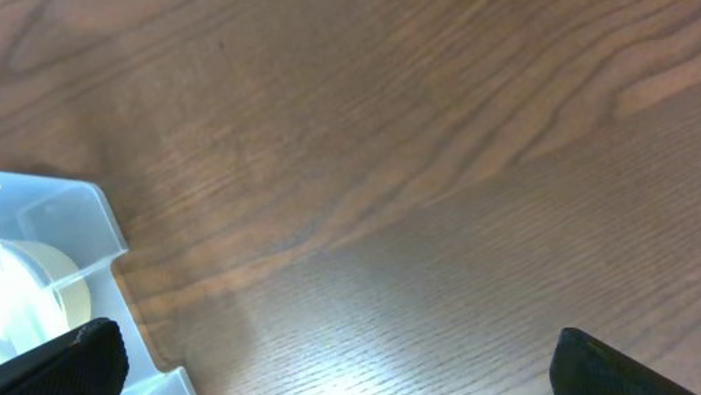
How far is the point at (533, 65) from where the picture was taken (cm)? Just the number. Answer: 31.4
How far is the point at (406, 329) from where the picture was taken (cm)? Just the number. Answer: 33.5
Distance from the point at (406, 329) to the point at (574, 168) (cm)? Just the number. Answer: 16.6
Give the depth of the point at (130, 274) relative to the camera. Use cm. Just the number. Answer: 35.3
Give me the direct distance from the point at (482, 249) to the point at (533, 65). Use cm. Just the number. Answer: 13.4
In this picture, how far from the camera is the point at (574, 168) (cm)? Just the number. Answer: 31.6
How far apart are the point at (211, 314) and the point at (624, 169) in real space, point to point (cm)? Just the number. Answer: 32.0
